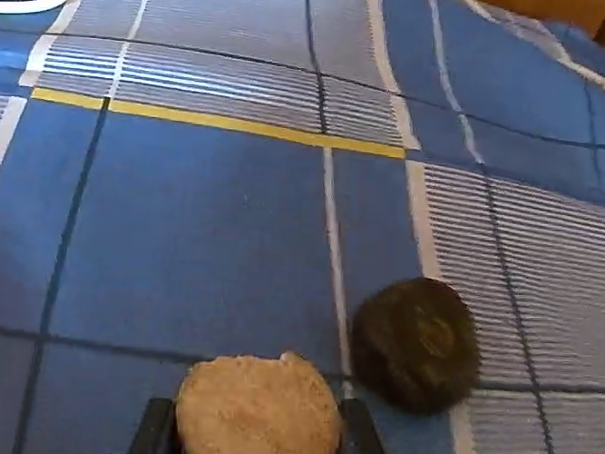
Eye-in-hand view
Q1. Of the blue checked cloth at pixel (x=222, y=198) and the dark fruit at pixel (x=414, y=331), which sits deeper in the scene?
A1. The blue checked cloth.

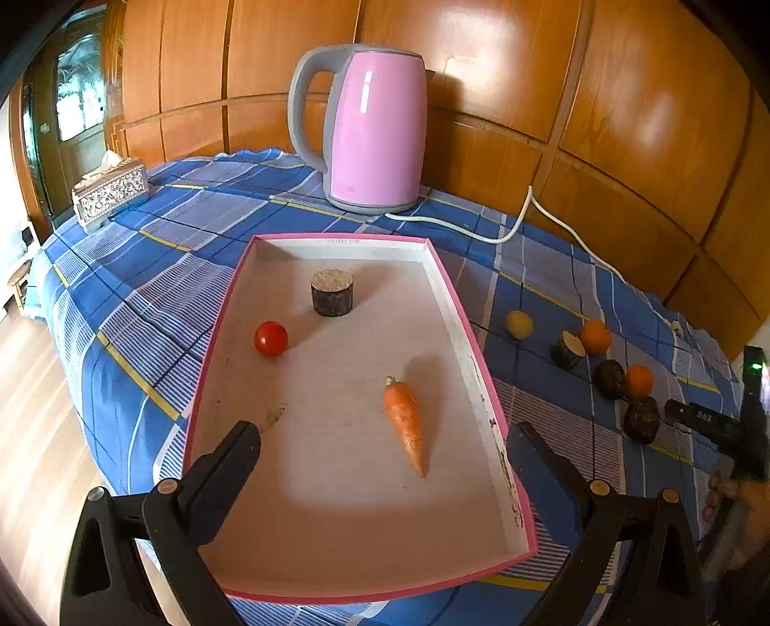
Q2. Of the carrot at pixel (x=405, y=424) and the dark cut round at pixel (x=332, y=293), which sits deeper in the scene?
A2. The dark cut round.

